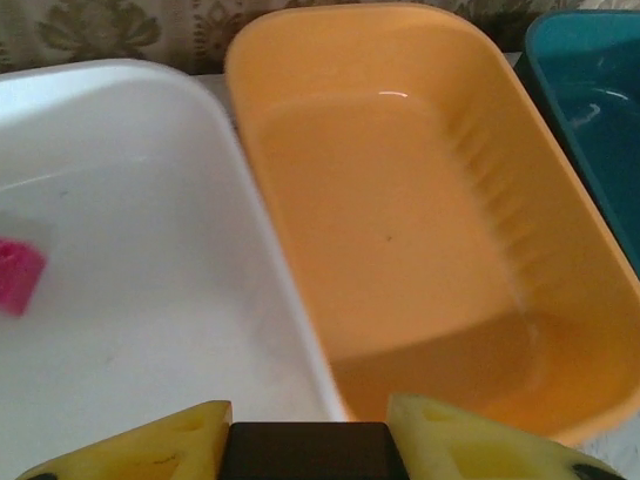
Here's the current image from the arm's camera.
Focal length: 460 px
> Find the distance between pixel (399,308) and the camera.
10.1 inches.
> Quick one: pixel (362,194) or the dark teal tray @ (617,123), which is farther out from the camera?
The dark teal tray @ (617,123).
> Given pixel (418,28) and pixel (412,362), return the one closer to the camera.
Pixel (412,362).
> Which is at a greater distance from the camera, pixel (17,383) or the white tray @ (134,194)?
The white tray @ (134,194).
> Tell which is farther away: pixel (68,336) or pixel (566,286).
Pixel (566,286).
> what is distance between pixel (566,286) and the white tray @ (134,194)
9.5 inches.
